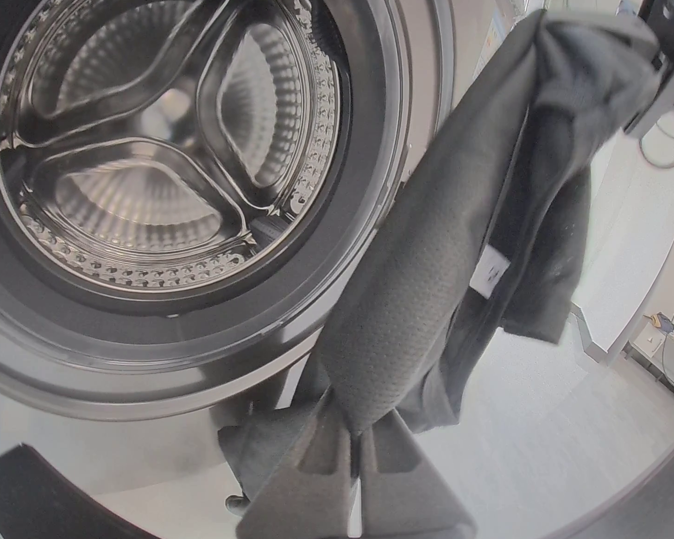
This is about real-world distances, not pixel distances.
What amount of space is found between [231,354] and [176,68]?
15.05 inches

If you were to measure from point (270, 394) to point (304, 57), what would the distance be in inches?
21.25

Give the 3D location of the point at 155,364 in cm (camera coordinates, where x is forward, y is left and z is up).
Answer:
(15.8, 14.3, -7.6)

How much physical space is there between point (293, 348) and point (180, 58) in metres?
0.423

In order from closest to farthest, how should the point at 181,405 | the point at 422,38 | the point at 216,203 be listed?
the point at 422,38
the point at 181,405
the point at 216,203

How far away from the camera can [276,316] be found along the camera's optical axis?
8.53 inches

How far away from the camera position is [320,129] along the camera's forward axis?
0.403m

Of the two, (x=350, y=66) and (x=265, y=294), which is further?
(x=265, y=294)

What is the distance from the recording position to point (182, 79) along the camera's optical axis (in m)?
0.248

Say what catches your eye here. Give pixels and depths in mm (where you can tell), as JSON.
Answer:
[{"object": "cloth", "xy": [443, 270]}, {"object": "drum", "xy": [165, 122], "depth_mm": 272}]

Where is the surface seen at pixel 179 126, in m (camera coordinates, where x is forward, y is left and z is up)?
(0.290, 0.241, 0.212)

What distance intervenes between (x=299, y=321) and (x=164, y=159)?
0.330 meters

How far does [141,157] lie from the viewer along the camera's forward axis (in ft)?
0.935

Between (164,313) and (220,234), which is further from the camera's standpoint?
(220,234)

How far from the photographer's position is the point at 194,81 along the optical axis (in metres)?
0.260

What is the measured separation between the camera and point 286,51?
32.3 centimetres

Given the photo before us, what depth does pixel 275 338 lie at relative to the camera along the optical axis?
23.4 cm

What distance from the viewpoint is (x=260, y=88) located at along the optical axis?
34.3 cm
